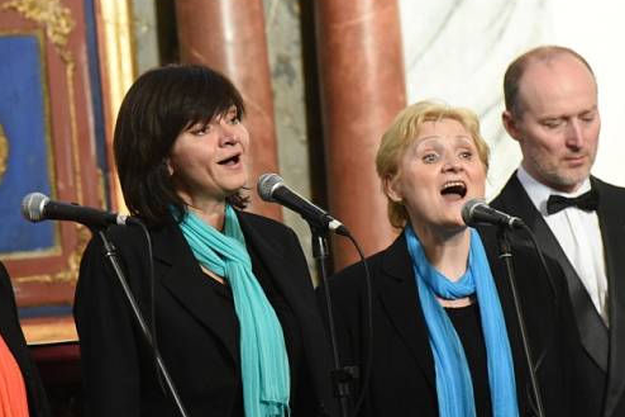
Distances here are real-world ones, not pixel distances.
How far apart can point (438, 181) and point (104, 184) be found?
651cm

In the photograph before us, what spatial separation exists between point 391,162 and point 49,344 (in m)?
1.03

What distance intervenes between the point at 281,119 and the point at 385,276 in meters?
6.71

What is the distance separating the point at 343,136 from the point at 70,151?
125 cm

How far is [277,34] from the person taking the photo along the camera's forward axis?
14.6 m

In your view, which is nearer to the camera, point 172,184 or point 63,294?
point 172,184

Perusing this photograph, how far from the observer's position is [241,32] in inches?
545

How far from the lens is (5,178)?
1429cm

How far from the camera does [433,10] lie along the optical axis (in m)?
14.6

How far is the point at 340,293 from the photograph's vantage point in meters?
7.86

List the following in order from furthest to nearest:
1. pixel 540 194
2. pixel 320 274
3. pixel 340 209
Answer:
pixel 340 209 > pixel 540 194 > pixel 320 274

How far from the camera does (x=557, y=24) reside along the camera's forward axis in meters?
14.7

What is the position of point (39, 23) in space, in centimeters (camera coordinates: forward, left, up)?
(1450, 119, 81)

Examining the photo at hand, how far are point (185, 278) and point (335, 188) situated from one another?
6.70 m

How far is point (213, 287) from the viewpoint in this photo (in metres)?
7.26

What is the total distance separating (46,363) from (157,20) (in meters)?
6.26

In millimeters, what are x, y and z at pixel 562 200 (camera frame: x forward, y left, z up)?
(8570, -642, 19)

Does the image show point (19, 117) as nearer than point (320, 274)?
No

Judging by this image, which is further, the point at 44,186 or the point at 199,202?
the point at 44,186

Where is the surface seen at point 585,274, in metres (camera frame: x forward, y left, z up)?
(8.57, -0.70, -0.17)

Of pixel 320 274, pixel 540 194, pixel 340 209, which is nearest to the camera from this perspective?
pixel 320 274

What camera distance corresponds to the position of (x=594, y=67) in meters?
14.7

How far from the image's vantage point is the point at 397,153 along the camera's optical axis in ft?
26.5
